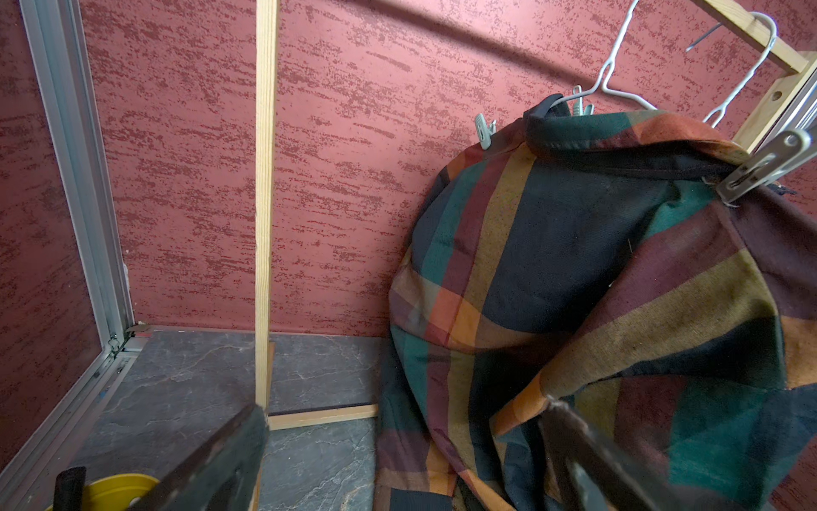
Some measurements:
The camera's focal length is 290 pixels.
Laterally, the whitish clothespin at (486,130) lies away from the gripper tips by 0.108 m right.
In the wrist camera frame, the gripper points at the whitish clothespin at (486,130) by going up.
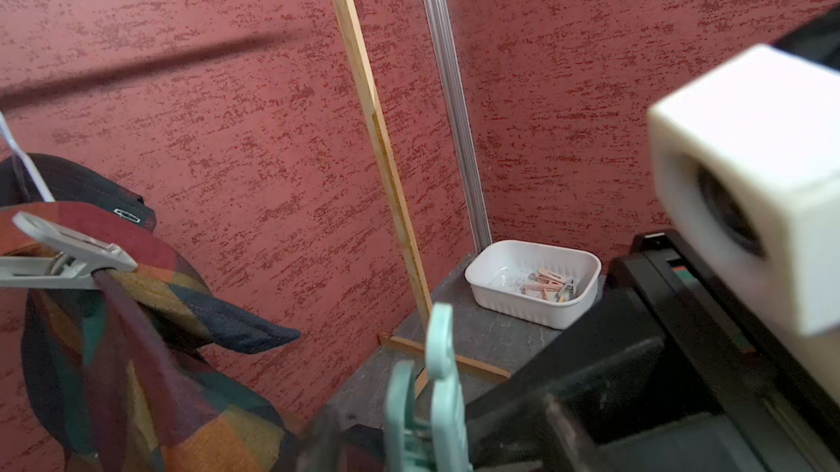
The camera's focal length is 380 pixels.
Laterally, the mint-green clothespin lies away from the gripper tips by 0.003 m left.
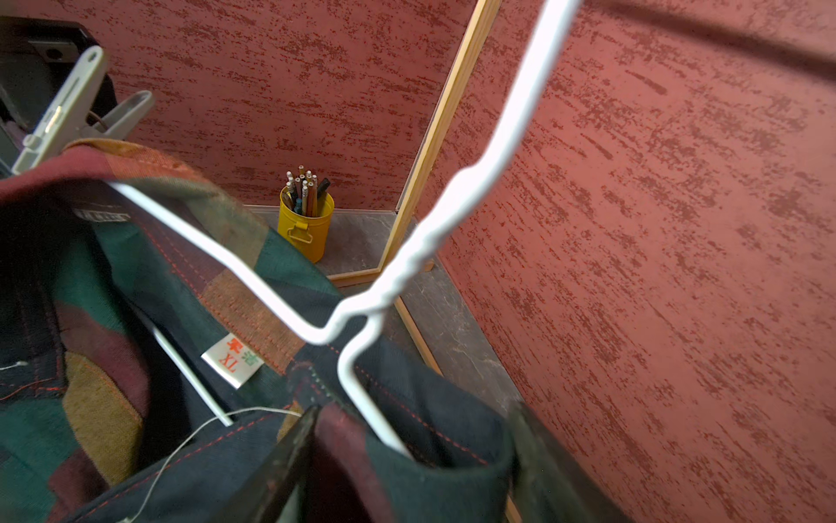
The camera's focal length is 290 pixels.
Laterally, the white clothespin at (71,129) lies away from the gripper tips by 0.135 m left.
